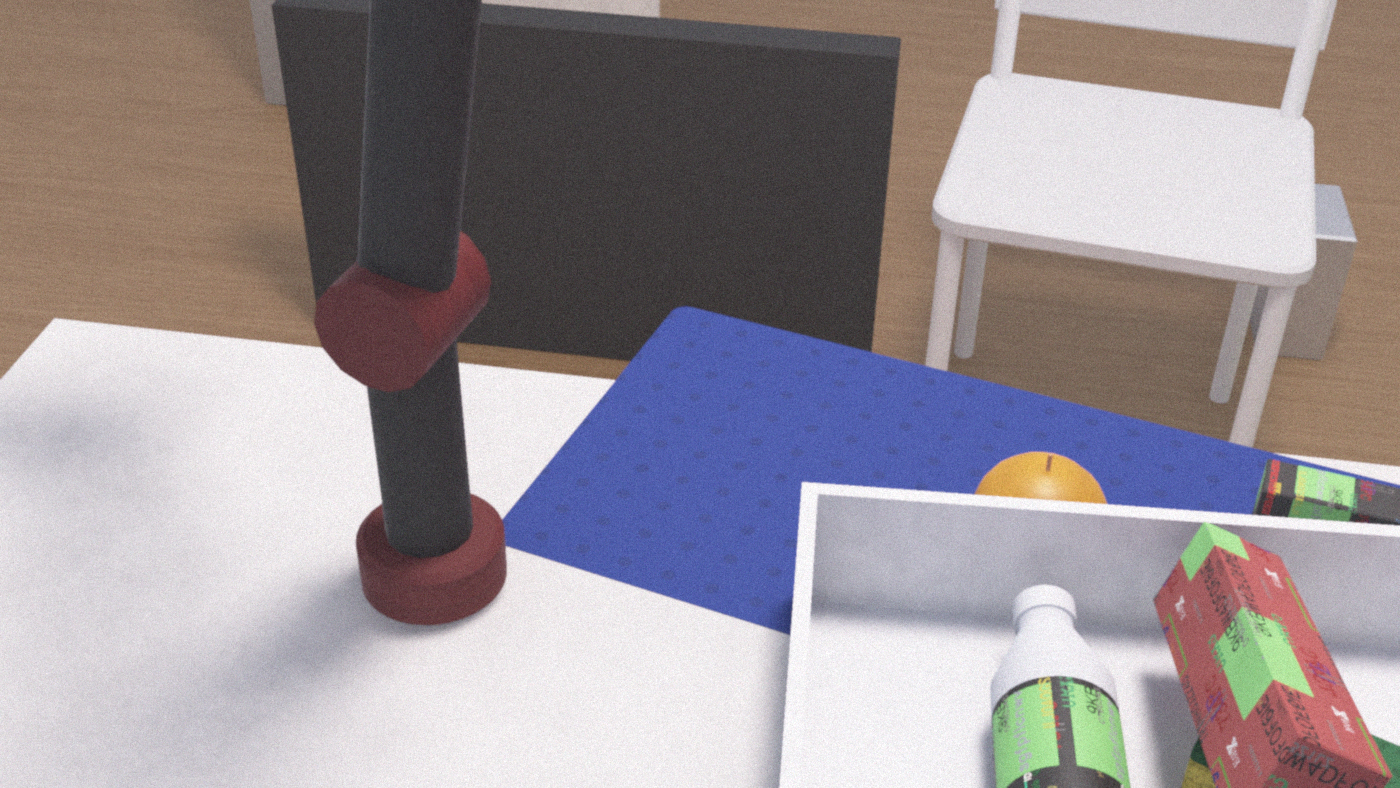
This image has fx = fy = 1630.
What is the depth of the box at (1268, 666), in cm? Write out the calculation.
True size ≈ 6.3 cm
Edges: (1189, 706), (1322, 640)
Apparent size = sqrt((1322 - 1189)^2 + (706 - 640)^2) = 148 px
Distance from the camera = focal length * true size / apparent size = 1630 * 6.3 / 148 = 69.4 cm
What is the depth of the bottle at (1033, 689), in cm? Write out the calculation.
True size ≈ 5.4 cm
Edges: (990, 692), (1114, 684)
Apparent size = sqrt((1114 - 990)^2 + (692 - 684)^2) = 124 px
Distance from the camera = focal length * true size / apparent size = 1630 * 5.4 / 124 = 71.0 cm
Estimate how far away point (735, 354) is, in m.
1.017
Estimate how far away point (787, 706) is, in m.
0.679
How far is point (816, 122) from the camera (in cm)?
217.0
